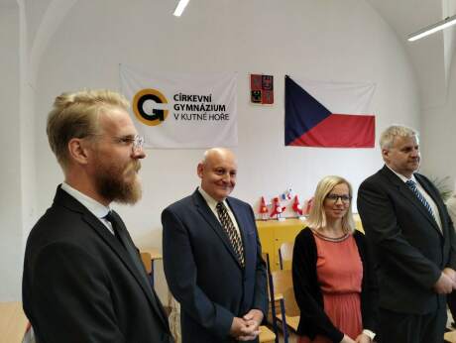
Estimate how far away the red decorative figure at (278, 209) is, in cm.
497.0
